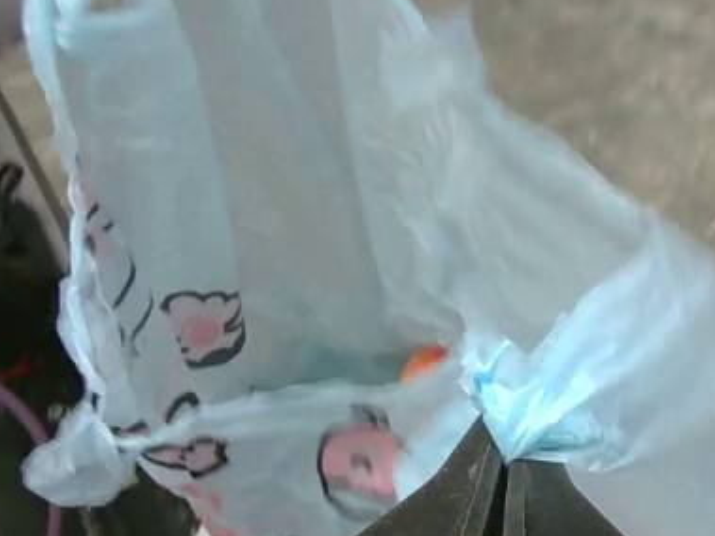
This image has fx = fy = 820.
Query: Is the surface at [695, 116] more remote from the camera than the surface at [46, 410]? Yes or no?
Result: No
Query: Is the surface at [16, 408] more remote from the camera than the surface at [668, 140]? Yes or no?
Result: Yes
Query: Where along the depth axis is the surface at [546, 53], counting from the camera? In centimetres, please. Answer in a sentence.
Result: The surface at [546, 53] appears at a camera distance of 55.7cm.
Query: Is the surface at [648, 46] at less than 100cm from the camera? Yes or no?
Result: Yes
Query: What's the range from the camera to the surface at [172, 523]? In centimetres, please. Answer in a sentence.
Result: Looking through the camera, the surface at [172, 523] is about 51.5cm away.
